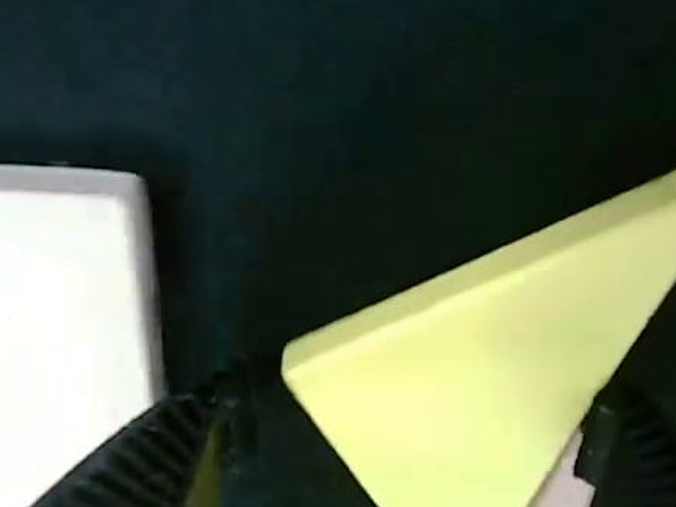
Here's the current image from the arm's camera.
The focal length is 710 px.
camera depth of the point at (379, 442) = 11.9 centimetres
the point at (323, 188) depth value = 10.7 centimetres
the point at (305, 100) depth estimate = 10.0 centimetres
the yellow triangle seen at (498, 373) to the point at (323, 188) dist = 4.0 centimetres
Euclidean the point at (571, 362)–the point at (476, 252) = 2.2 centimetres
